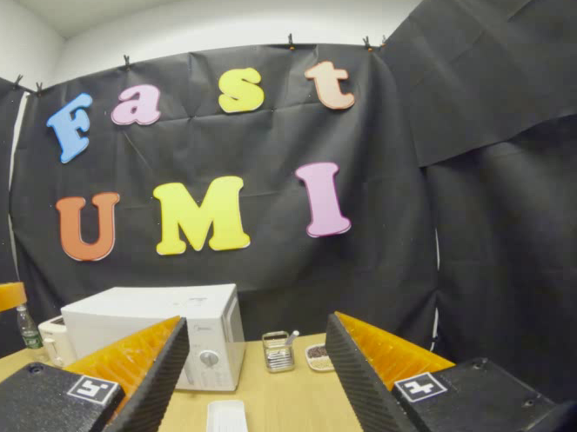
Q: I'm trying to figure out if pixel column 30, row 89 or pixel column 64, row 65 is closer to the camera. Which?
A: pixel column 30, row 89
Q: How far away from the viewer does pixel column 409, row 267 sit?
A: 976 mm
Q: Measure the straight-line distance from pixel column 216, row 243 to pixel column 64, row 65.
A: 1876 mm
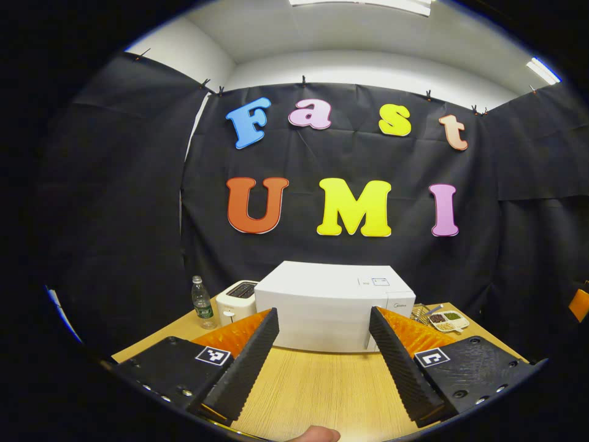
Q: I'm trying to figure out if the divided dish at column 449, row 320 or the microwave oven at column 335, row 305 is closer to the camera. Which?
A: the microwave oven
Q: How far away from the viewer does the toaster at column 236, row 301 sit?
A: 500 mm
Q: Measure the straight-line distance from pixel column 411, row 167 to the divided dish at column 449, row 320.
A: 778 mm
